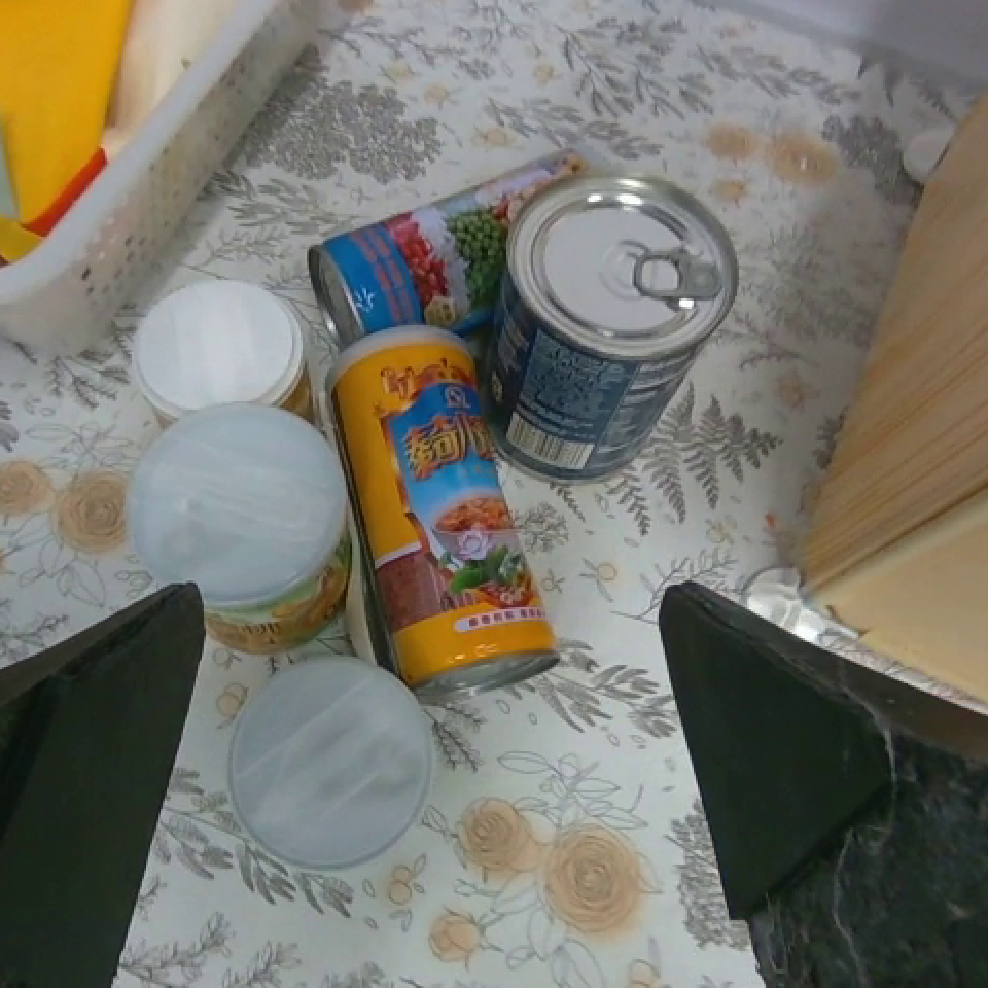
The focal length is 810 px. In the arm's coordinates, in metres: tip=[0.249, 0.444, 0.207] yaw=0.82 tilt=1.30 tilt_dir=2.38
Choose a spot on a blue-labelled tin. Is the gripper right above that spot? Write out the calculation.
Blue-labelled tin: pixel (620, 278)
Going straight down, the gripper lands at: (425, 720)
Error right in the picture: about 0.070 m
Error up in the picture: about 0.153 m
Picture right, in the arm's axes = (cos(yaw), sin(yaw)) = (cos(0.82), sin(0.82)) = (0.682, 0.731)
Picture up, in the arm's axes = (-sin(yaw), cos(yaw)) = (-0.731, 0.682)
Move = error right * picture right + error up * picture up = 0.070 * (0.682, 0.731) + 0.153 * (-0.731, 0.682) = (-0.064, 0.156) m
New position = tip + move = (0.249, 0.444) + (-0.064, 0.156) = (0.185, 0.600) m
Length of the move = sqrt((-0.064)^2 + 0.156^2) = 0.169 m
Lined up (within 0.02 m)? 0.169 >= 0.02, so no
